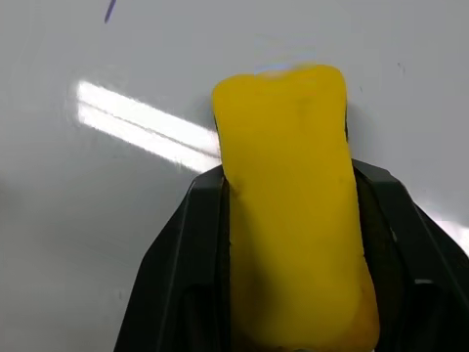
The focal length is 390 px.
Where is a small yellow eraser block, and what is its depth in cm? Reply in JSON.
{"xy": [303, 294], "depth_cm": 8.0}
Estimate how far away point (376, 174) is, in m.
0.091
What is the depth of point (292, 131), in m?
0.096
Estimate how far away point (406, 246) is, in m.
0.067
